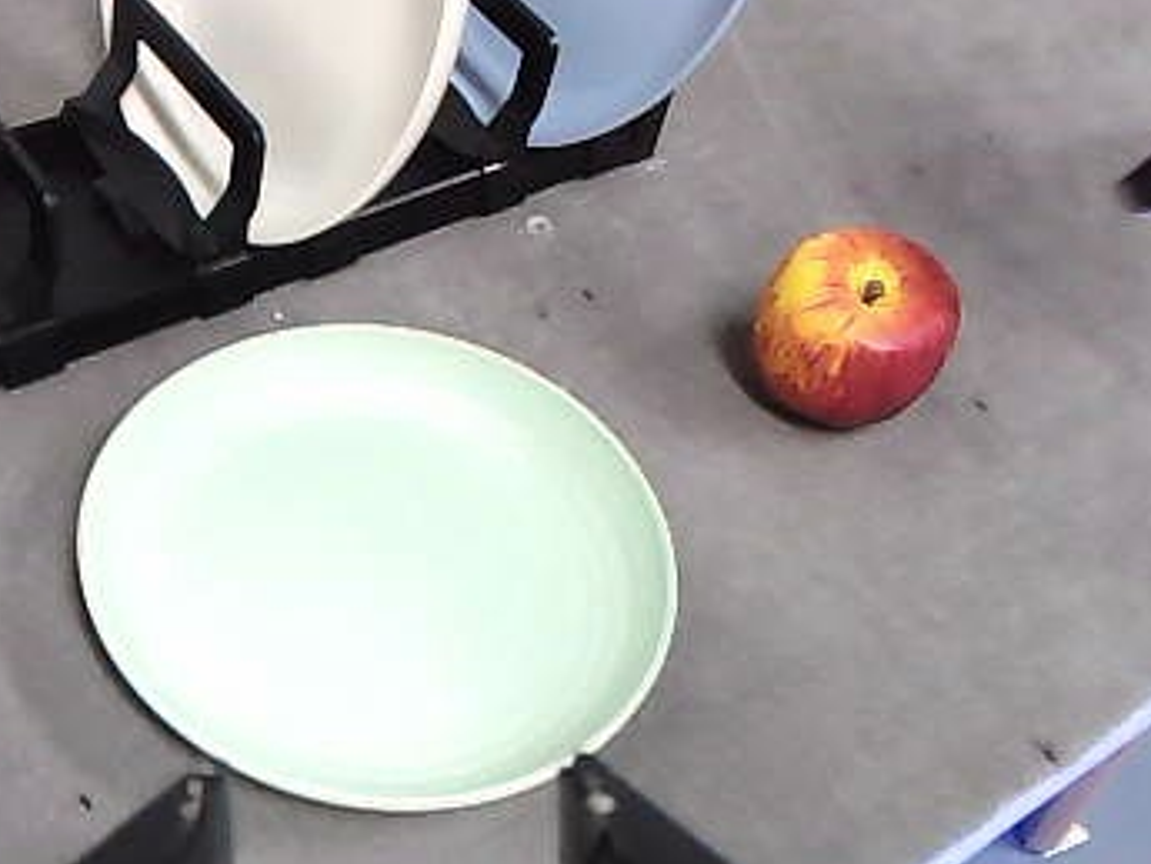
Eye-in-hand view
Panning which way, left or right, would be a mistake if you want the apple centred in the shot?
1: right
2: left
2
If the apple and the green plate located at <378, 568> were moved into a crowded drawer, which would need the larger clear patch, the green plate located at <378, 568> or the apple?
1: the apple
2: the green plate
2
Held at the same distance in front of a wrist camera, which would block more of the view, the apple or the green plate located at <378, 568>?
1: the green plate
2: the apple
1
